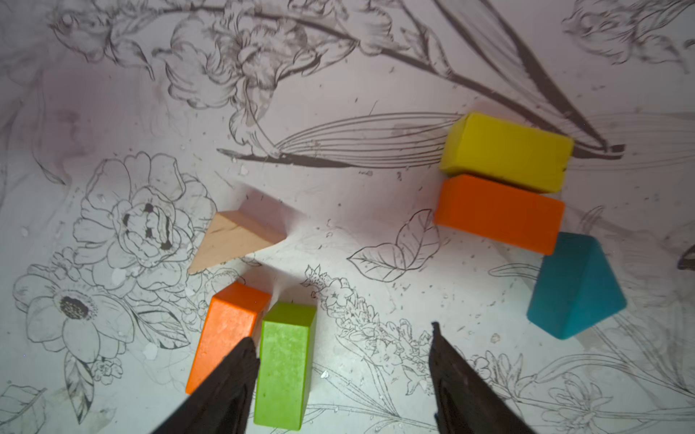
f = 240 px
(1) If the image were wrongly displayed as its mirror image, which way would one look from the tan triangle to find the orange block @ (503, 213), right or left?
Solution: left
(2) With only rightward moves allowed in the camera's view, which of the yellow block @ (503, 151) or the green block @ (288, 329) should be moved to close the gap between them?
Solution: the green block
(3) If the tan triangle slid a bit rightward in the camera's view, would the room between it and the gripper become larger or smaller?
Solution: smaller
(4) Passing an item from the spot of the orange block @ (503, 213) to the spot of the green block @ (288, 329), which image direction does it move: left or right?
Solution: left
